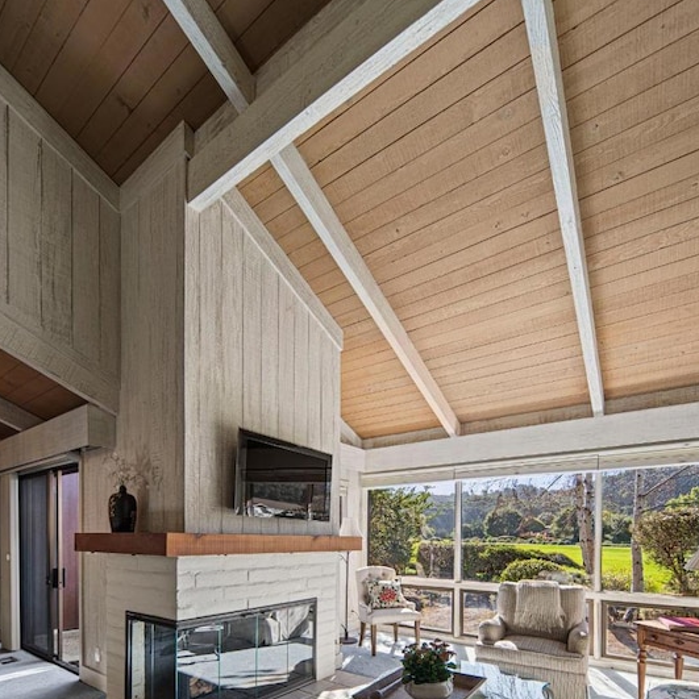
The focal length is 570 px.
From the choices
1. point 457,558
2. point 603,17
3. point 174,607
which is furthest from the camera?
point 457,558

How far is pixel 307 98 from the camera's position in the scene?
3.01 meters

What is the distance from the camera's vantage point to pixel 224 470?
150 inches

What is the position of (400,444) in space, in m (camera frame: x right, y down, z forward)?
(0.57, 1.05, 6.30)

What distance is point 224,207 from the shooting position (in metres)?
4.11

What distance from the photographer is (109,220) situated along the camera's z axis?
4480 millimetres

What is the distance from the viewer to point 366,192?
3886mm

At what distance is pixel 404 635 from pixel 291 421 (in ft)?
10.3

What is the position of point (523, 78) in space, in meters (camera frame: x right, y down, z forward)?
(0.92, -1.42, 3.04)

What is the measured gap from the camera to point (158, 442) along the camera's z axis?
3817 mm

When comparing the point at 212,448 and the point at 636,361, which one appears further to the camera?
the point at 636,361

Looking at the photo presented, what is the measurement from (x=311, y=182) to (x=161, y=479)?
219 centimetres

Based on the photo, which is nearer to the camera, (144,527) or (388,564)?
(144,527)

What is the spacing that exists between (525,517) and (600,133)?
12.5ft

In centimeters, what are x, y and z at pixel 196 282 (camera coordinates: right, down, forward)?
(-100, -44, 383)

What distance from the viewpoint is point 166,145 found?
405cm

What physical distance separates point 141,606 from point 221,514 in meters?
0.74

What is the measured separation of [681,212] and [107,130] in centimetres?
382

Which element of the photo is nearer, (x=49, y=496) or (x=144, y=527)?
(x=144, y=527)

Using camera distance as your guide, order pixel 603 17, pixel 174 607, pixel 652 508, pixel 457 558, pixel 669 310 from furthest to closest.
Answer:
pixel 457 558 → pixel 652 508 → pixel 669 310 → pixel 174 607 → pixel 603 17

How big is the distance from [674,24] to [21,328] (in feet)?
13.3

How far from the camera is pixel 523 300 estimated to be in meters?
4.27

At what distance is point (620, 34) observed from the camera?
9.06 feet
